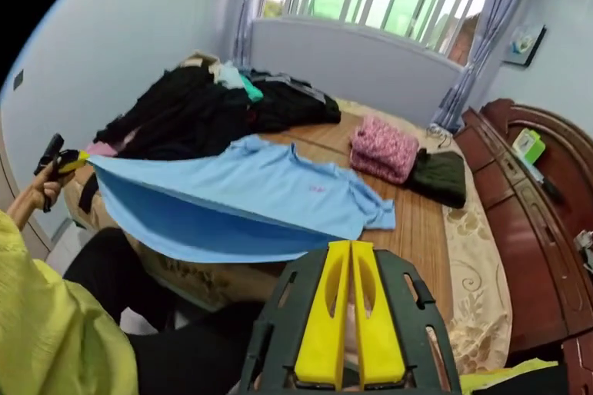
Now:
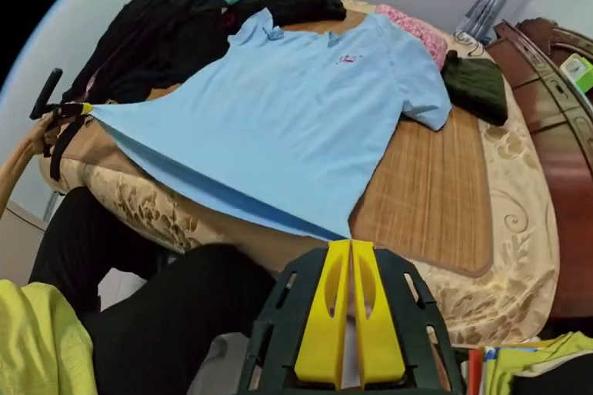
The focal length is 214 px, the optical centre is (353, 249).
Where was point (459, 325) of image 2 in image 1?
hidden
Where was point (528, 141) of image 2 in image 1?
[482, 218]
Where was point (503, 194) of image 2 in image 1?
[460, 263]
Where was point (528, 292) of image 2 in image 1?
[485, 334]
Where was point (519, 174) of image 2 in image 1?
[474, 246]
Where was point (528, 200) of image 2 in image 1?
[481, 265]
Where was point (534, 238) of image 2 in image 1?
[486, 293]
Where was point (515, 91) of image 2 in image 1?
[475, 175]
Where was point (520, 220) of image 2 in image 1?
[475, 281]
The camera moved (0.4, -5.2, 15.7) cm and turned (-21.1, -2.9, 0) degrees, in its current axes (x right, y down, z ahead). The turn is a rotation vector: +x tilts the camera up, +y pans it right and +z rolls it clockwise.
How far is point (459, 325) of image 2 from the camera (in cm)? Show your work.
In image 1: hidden, so can't triangulate
Estimated depth ≈ 39.8 cm
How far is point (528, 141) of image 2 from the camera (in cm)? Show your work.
In image 1: (482, 218)
Lens distortion: too large to triangulate
Estimated depth ≈ 50.3 cm
